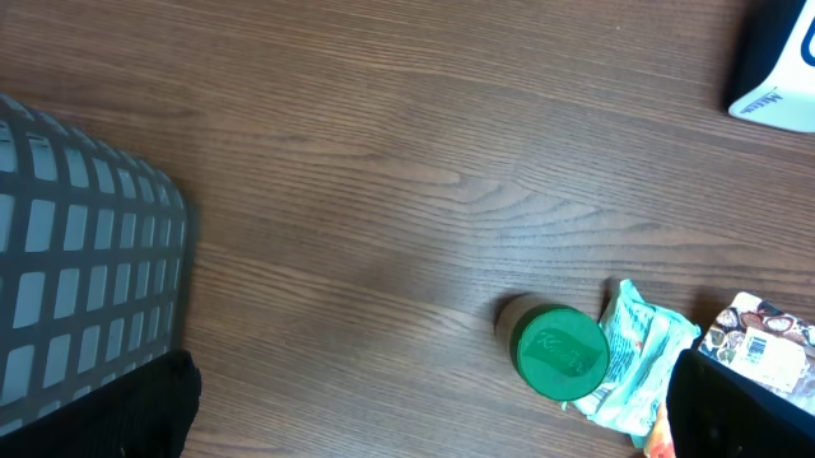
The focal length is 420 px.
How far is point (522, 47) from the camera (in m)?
0.386
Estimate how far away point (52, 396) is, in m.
0.219
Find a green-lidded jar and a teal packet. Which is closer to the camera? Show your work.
Green-lidded jar: at (553, 341), depth ≈ 29.3 cm
Teal packet: at (650, 332), depth ≈ 33.6 cm
Depths: 29.3 < 33.6
Closer: green-lidded jar
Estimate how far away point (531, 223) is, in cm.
37.9
